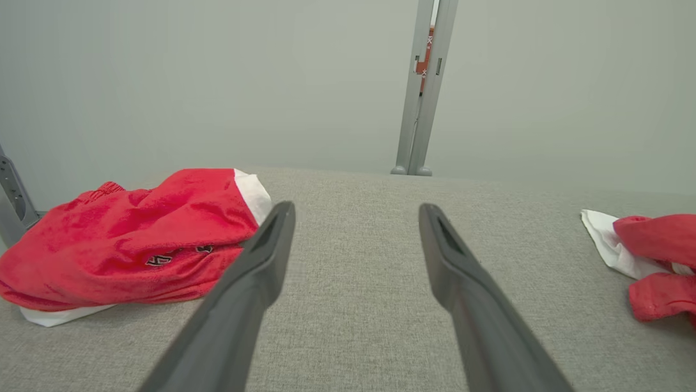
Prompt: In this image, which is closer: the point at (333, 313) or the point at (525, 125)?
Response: the point at (333, 313)

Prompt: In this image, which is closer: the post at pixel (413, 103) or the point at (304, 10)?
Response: the point at (304, 10)

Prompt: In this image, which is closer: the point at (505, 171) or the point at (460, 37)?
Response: the point at (460, 37)

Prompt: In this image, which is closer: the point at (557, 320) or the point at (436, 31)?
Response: the point at (557, 320)

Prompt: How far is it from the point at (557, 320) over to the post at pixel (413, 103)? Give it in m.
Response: 0.564 m

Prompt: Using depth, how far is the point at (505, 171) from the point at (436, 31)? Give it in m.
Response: 0.387 m

